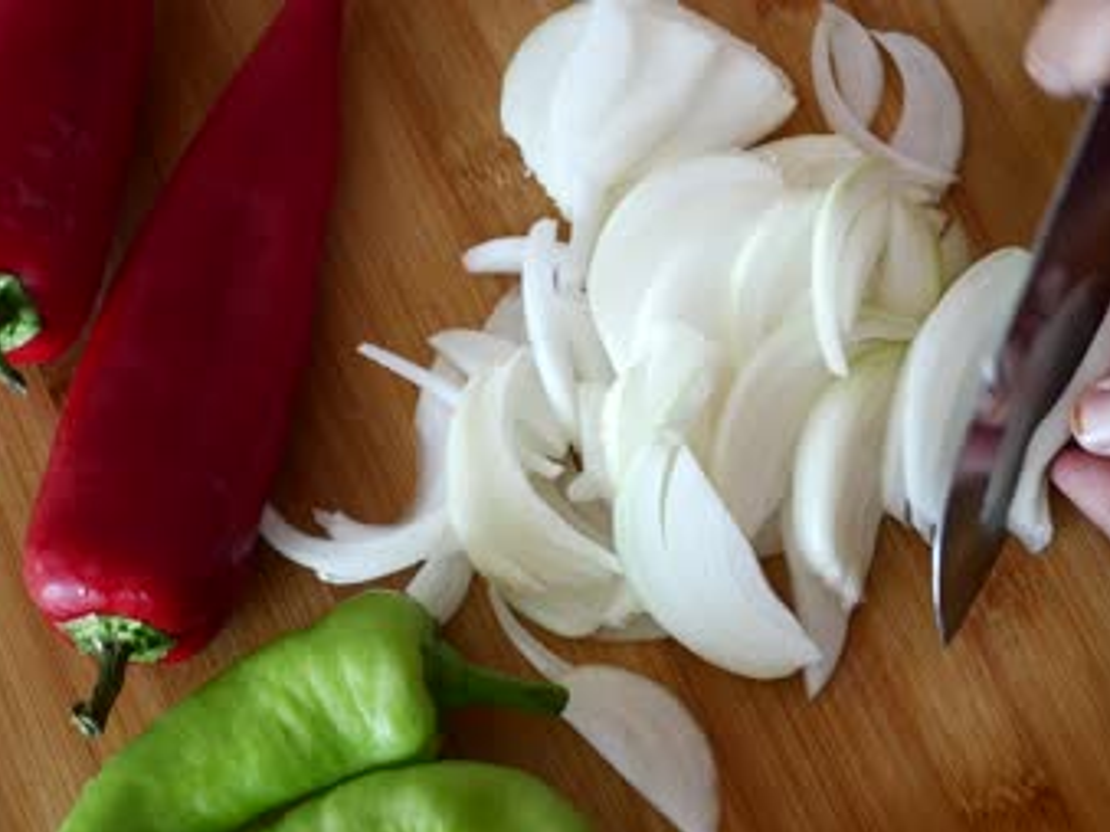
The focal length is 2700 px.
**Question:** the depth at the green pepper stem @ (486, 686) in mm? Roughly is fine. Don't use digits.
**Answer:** Six hundred seventy millimetres

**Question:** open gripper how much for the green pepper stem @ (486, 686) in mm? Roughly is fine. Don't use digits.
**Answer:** Eight millimetres

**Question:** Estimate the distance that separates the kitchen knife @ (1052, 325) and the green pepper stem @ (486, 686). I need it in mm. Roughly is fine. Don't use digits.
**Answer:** One hundred sixty-five millimetres

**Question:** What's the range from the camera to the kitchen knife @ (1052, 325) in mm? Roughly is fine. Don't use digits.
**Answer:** Six hundred forty-six millimetres

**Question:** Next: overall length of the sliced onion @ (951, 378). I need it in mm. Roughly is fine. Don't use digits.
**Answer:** Seventy-four millimetres

